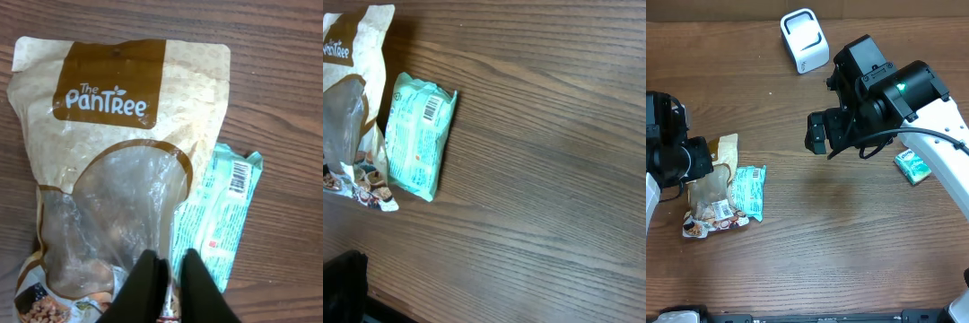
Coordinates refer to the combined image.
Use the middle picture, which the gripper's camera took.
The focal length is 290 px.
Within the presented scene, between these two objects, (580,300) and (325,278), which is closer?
(325,278)

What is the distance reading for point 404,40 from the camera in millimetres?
342

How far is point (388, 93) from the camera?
0.362 meters

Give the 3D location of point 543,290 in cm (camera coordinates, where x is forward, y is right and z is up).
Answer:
(32.7, 6.8, -14.8)

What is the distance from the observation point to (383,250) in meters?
0.424

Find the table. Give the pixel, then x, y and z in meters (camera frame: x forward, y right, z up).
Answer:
(595, 135), at (0.270, 0.107, 0.025)

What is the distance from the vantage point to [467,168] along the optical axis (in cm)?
33.9

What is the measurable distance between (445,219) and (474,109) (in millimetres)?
141

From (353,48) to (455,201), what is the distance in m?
0.194

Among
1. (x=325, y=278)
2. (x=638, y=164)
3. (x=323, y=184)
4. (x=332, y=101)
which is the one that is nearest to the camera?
(x=325, y=278)

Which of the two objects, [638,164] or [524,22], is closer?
[638,164]

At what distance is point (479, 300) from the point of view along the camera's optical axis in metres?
0.369

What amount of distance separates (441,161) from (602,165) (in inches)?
7.19

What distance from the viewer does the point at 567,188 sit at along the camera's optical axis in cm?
29.2

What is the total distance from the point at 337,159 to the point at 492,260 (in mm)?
213

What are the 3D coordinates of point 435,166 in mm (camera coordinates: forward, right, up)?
(332, -53, -5)

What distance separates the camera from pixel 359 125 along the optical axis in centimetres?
31.5

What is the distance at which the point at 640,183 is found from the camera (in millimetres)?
260
